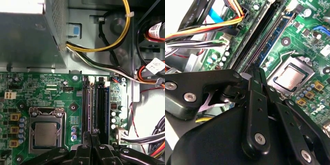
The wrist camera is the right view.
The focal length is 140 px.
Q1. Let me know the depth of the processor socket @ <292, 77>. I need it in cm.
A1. 19.5

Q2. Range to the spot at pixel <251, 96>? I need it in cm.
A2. 9.5

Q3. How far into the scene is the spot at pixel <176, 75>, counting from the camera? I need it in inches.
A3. 3.3

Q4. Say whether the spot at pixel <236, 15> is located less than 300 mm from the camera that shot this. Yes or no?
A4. Yes

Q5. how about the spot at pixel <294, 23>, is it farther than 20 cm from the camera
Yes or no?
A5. No

